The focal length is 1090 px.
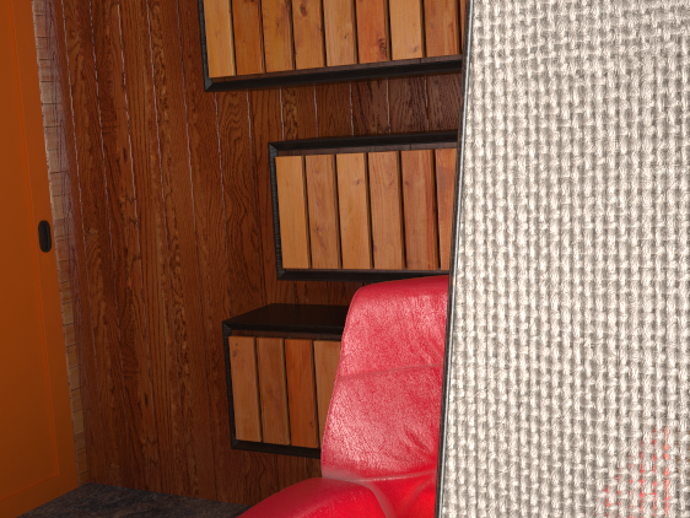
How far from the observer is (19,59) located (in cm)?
359

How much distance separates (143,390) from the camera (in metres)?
3.74

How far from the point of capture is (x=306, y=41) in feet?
9.53

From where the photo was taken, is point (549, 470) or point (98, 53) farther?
point (98, 53)

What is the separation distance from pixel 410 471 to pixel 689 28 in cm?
173

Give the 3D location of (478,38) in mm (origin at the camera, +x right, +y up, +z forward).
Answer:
(36, 60, 303)

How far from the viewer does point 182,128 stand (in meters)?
3.51

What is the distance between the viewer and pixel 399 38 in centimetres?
278

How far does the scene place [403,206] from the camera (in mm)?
2878

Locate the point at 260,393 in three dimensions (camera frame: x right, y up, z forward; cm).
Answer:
(-24, -39, 313)

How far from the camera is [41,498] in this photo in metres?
3.69

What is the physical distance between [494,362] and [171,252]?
11.0 feet

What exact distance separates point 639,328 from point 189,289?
132 inches

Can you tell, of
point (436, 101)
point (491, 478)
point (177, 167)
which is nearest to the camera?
point (491, 478)

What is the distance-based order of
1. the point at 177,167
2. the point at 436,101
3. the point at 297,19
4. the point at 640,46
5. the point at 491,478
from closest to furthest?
the point at 640,46 → the point at 491,478 → the point at 297,19 → the point at 436,101 → the point at 177,167

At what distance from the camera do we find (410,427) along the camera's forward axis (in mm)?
1966

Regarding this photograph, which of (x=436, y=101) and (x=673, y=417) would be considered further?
(x=436, y=101)

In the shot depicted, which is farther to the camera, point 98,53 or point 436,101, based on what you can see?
point 98,53

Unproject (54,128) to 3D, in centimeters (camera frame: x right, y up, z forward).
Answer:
(-101, 46, 374)

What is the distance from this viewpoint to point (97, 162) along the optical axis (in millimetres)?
3682

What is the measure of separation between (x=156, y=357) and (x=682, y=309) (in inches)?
138

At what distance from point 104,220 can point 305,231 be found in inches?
40.0

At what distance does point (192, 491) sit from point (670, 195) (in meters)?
3.57
